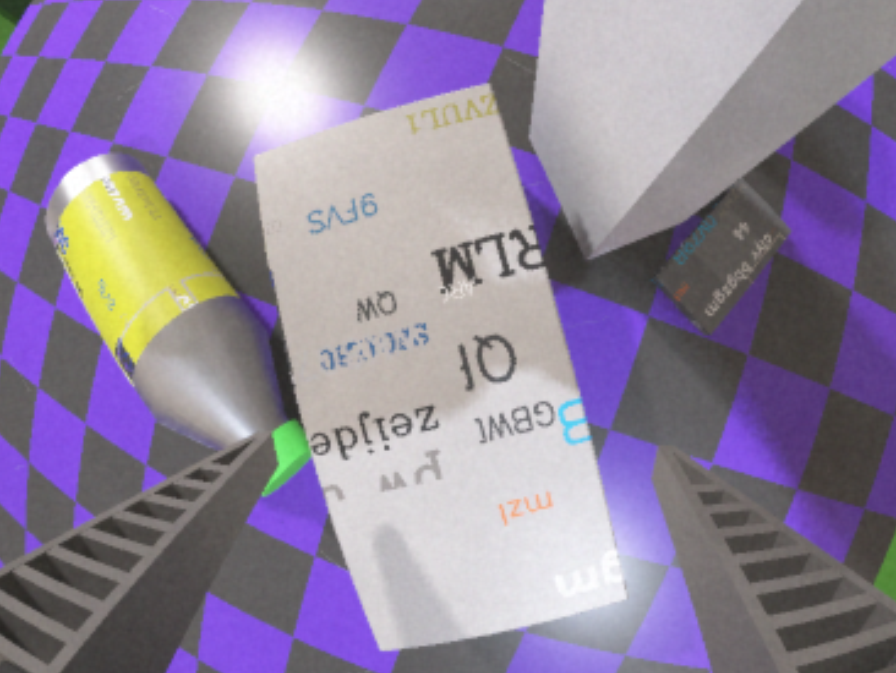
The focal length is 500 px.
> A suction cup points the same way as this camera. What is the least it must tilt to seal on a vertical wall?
83°.
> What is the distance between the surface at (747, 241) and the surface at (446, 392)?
15 centimetres.
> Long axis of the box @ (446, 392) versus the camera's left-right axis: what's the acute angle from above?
75°.
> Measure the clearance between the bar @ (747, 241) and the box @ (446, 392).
5 centimetres.
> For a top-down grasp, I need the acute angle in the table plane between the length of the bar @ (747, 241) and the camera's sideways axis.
46°.
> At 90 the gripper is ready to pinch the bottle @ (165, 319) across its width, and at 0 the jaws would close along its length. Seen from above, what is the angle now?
44°.
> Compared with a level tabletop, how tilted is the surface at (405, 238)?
0°.
